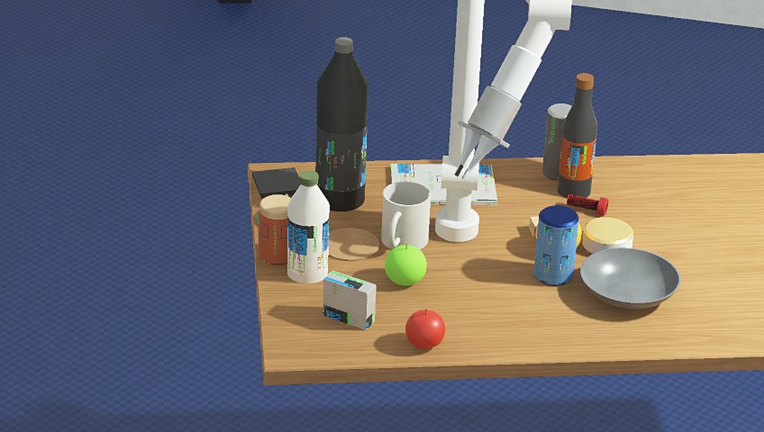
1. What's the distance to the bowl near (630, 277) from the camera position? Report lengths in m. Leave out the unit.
3.28
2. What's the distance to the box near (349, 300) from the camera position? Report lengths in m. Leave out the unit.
3.12
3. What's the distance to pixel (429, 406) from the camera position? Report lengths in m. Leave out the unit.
4.51
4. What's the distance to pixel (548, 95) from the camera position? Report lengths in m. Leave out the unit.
5.81
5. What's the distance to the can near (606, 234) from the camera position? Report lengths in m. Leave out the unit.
3.34
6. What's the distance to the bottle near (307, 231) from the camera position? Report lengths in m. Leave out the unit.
3.19
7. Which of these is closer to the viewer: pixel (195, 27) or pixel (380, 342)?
pixel (380, 342)
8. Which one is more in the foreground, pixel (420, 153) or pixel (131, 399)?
pixel (131, 399)
